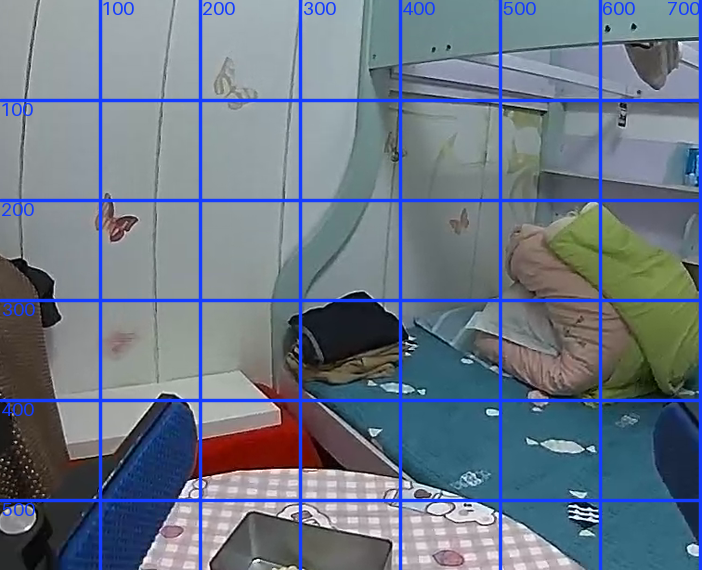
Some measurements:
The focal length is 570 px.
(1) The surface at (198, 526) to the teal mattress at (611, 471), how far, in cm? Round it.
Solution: 95
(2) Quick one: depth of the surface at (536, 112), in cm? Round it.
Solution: 214
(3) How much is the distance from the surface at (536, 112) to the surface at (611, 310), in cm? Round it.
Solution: 102
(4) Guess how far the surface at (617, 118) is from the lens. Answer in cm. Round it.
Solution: 193
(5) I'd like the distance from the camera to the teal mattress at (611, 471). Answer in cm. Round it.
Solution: 115
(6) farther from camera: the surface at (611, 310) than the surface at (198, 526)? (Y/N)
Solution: Y
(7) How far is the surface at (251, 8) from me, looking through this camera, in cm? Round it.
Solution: 152
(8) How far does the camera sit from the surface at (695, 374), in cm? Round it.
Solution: 164
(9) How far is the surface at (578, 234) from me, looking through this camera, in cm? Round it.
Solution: 158
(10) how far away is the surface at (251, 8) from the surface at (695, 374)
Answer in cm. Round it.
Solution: 182
